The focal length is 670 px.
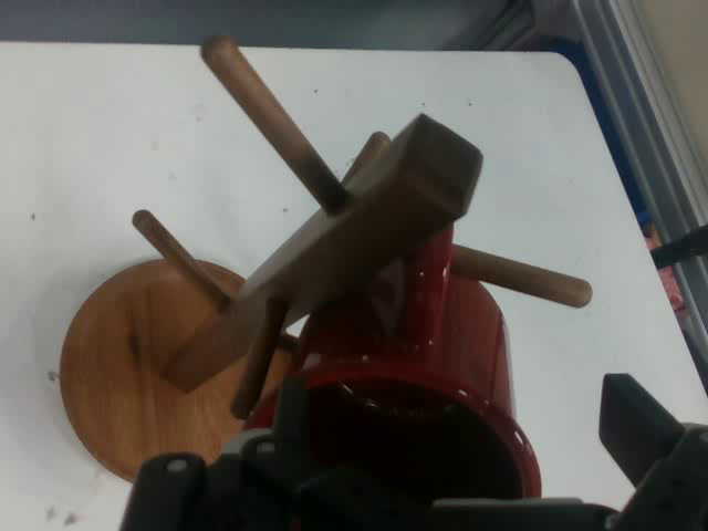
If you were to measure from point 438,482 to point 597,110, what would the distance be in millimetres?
778

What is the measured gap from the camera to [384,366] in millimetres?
201

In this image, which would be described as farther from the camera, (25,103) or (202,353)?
(25,103)

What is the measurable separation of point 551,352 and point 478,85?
0.27 meters

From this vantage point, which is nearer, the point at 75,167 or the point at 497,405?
the point at 497,405

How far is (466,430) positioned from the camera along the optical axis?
0.938 feet

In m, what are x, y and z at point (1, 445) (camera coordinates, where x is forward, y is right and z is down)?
(0.387, -0.202, 0.104)

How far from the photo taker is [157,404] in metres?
0.42

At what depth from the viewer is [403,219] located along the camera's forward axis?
0.610 ft

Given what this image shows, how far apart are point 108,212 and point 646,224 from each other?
2.471ft

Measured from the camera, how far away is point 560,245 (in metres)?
0.65

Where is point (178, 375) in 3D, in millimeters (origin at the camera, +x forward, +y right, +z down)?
(411, -108, 68)

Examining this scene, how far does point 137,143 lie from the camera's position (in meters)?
0.49

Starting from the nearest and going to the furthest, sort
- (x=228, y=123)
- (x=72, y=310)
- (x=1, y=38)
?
(x=72, y=310) < (x=228, y=123) < (x=1, y=38)

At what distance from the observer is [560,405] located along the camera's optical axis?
0.58m

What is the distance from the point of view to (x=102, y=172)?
46.8cm

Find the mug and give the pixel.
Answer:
[425,375]

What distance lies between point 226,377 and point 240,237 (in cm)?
10.9
